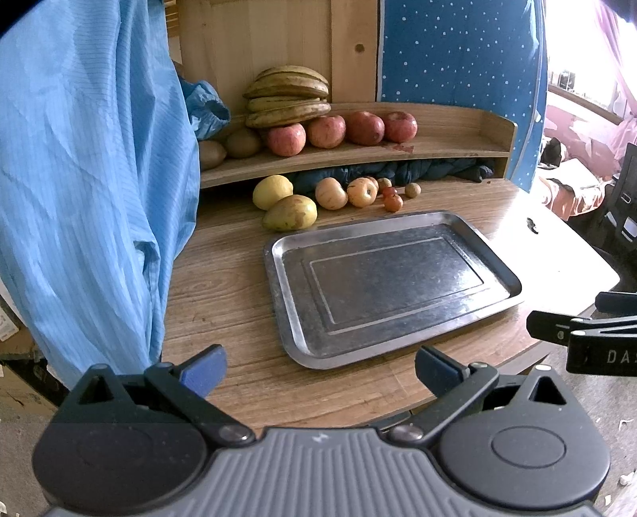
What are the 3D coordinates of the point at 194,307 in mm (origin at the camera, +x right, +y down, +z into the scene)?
(-146, 36, 314)

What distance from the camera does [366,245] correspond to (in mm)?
389

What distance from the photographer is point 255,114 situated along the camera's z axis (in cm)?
41.6

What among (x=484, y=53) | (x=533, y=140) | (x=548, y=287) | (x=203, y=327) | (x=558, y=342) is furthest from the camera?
(x=533, y=140)

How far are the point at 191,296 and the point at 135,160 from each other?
0.171 metres

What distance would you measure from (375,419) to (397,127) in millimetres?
473

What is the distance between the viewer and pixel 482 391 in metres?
0.071

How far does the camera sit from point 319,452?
51mm

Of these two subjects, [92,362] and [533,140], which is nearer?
[92,362]

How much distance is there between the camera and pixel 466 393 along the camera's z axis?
7.1 centimetres

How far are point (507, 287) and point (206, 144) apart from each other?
0.485 m

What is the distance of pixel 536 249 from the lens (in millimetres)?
381

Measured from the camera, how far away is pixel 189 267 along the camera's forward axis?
1.197ft

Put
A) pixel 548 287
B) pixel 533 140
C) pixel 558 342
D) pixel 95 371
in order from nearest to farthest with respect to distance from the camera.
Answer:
1. pixel 95 371
2. pixel 558 342
3. pixel 548 287
4. pixel 533 140

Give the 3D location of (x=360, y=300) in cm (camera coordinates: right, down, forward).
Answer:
(4.3, 2.7, 32.1)

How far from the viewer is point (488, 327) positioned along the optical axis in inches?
11.25

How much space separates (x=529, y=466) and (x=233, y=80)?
56.4 cm

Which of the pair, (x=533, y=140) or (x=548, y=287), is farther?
(x=533, y=140)

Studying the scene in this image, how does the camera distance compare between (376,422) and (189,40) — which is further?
(189,40)

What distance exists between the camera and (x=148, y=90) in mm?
245

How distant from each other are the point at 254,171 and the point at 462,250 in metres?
0.328

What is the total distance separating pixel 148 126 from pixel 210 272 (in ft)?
0.650

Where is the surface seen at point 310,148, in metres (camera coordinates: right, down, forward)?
(-0.019, -0.222, 0.479)
